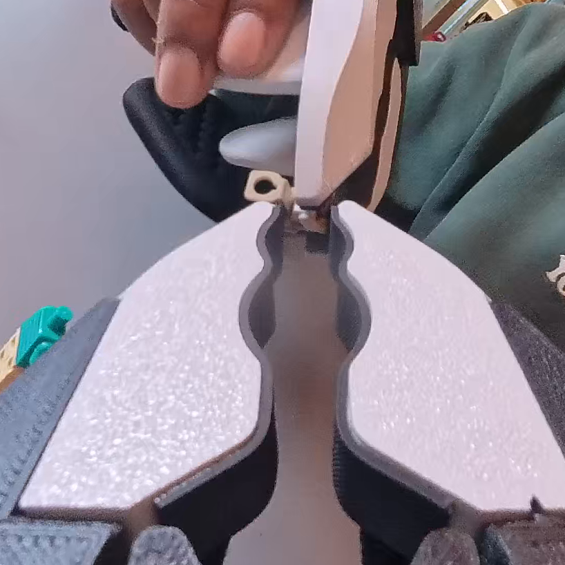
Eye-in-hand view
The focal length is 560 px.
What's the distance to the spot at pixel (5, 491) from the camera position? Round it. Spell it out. Three inches.
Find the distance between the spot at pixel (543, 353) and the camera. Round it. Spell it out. Three inches.
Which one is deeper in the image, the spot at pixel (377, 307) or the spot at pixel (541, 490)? The spot at pixel (377, 307).
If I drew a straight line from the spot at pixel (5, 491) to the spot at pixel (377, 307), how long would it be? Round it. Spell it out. Two inches.
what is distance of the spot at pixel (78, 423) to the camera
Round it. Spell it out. Three inches.
